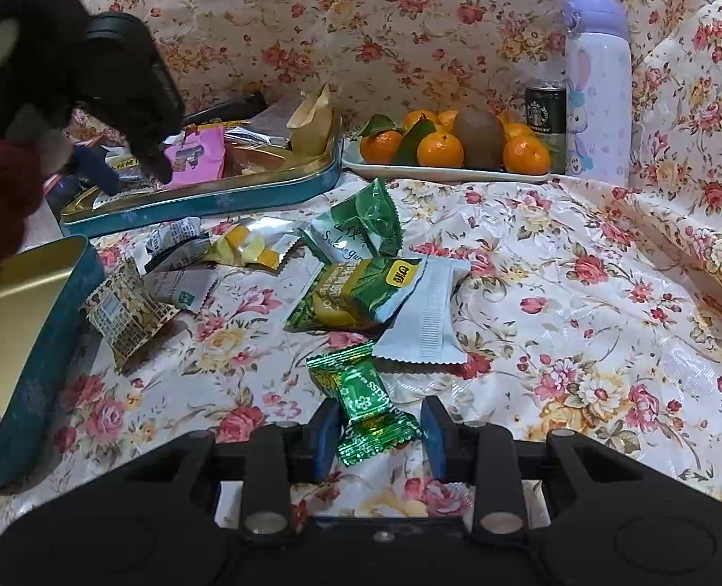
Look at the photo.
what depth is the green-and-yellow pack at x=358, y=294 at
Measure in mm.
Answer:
195 mm.
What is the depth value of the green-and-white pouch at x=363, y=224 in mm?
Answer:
237 mm.
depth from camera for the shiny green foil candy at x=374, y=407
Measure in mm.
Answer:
142 mm.
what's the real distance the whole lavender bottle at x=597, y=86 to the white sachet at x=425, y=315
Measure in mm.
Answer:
268 mm.
